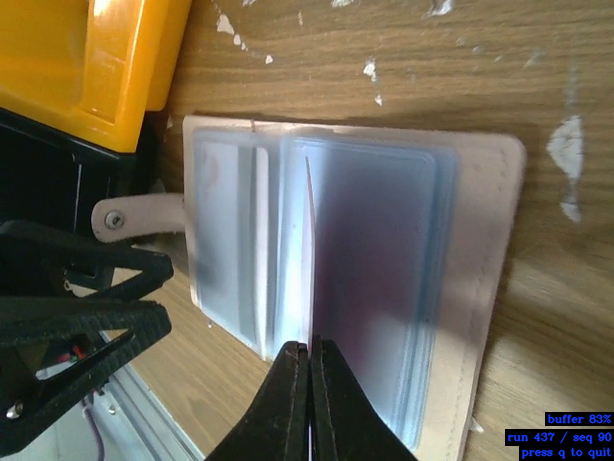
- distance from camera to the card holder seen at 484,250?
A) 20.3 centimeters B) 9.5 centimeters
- B) 9.5 centimeters
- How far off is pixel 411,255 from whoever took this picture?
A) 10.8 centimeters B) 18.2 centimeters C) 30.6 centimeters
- A) 10.8 centimeters
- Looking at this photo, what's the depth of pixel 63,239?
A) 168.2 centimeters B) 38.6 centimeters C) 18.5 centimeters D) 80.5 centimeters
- C) 18.5 centimeters
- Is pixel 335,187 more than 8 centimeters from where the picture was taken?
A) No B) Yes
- B) Yes
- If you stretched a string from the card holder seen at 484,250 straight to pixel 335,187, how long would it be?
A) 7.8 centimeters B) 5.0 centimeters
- B) 5.0 centimeters
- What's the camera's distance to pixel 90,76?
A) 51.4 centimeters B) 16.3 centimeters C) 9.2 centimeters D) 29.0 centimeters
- B) 16.3 centimeters
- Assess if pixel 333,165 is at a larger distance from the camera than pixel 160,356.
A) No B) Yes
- A) No
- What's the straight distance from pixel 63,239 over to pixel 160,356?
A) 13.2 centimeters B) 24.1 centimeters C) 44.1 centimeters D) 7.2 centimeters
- A) 13.2 centimeters
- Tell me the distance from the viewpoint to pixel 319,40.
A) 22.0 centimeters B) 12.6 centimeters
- B) 12.6 centimeters
